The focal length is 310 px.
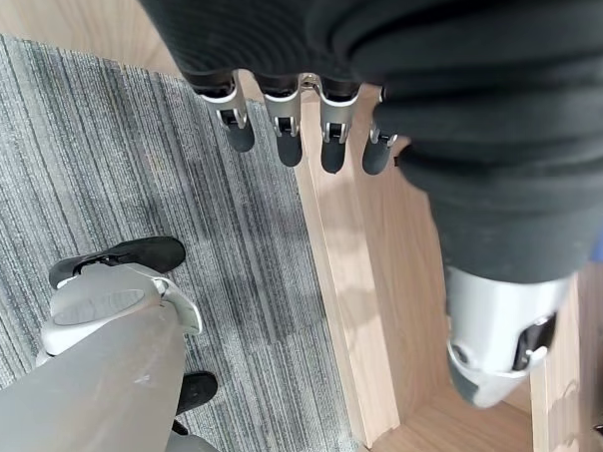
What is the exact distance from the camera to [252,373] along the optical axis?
2.091 feet

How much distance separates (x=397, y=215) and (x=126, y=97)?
1.895ft

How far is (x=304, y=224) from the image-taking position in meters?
0.69

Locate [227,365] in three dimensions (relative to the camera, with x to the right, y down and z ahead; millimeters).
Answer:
(-146, 277, 611)

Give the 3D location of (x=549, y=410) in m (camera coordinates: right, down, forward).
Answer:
(0.305, 0.227, 0.367)

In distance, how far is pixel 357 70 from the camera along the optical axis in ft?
0.22

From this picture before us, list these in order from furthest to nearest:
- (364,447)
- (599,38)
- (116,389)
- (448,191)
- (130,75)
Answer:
(364,447) > (130,75) > (116,389) > (448,191) > (599,38)

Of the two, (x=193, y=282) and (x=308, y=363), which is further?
(x=308, y=363)

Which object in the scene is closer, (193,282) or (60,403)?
(60,403)

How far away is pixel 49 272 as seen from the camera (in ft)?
1.57

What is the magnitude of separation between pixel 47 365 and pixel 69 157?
446 mm

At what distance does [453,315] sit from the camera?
83 mm

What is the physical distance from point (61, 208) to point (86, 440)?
47.4 centimetres

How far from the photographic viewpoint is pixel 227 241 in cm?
60.7

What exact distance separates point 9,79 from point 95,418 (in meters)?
0.54

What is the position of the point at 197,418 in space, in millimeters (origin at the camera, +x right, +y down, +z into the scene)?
(-197, 366, 583)

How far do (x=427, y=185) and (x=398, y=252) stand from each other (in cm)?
70.4

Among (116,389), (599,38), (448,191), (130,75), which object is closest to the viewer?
(599,38)

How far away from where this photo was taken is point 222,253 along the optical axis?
0.60 m

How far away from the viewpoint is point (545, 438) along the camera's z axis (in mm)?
371

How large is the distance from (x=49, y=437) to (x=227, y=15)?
0.482 feet

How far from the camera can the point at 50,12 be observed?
1.196ft

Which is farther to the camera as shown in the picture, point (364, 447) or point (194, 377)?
point (364, 447)
